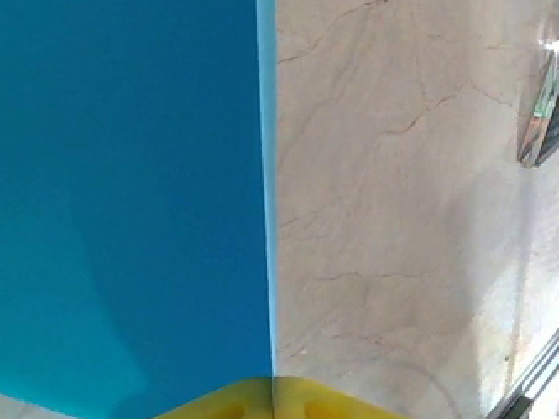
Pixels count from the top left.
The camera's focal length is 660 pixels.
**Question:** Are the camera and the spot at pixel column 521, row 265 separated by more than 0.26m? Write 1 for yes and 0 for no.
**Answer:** 1

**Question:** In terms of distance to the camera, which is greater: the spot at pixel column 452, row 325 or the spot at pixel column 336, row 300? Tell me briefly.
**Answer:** The spot at pixel column 452, row 325.

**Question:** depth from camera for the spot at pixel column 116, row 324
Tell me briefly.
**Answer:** Depth: 0.10m.

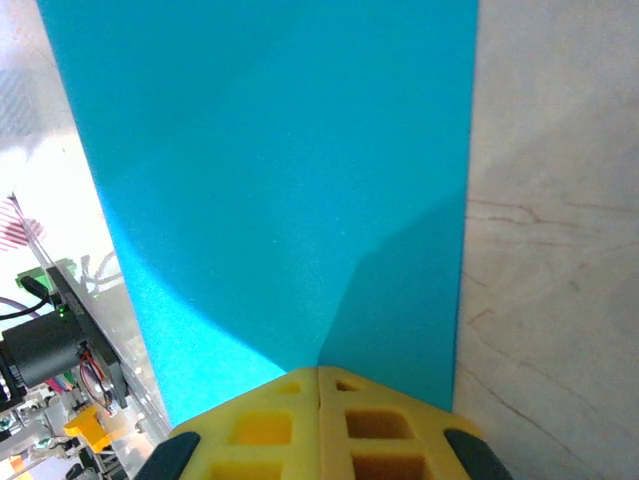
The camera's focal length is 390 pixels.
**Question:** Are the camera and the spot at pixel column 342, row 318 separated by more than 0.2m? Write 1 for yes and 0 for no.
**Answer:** 0

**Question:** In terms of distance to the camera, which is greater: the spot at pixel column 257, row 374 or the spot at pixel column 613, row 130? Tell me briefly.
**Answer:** The spot at pixel column 257, row 374.

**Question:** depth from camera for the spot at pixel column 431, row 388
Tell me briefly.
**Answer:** Depth: 0.07m.

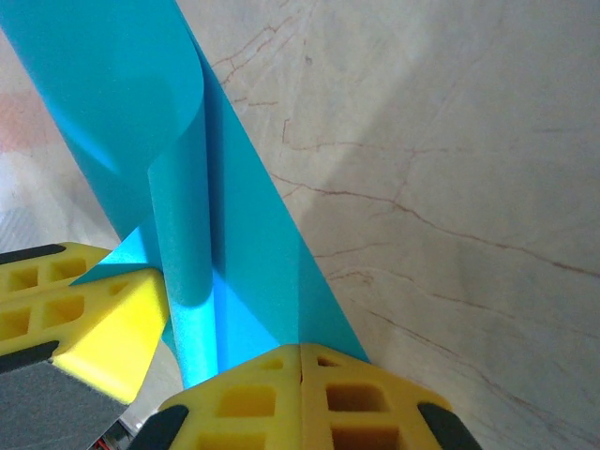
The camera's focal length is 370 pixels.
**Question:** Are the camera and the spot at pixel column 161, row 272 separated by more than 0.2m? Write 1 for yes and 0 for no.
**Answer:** 0

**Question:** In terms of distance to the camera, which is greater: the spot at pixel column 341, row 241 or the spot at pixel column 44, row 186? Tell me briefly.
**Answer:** The spot at pixel column 44, row 186.

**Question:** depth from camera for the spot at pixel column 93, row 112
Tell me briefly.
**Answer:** Depth: 0.12m.

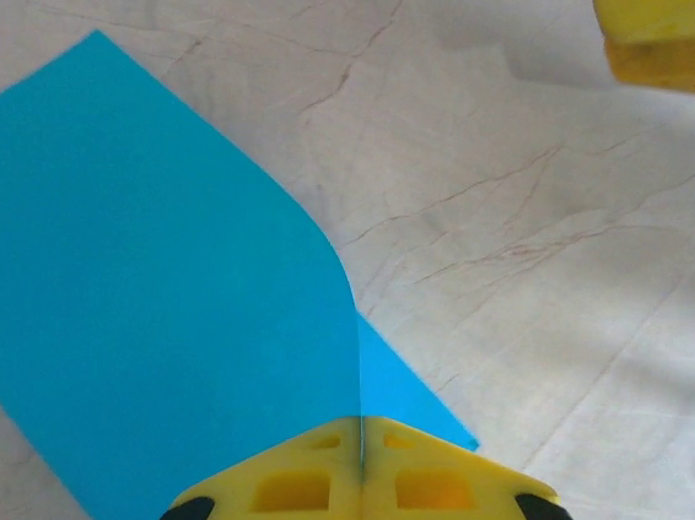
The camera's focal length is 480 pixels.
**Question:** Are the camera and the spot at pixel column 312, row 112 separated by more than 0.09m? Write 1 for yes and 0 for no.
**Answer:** 1

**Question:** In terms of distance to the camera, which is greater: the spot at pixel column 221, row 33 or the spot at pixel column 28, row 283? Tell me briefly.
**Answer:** The spot at pixel column 221, row 33.

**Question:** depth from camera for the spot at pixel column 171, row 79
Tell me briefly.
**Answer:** Depth: 0.17m.

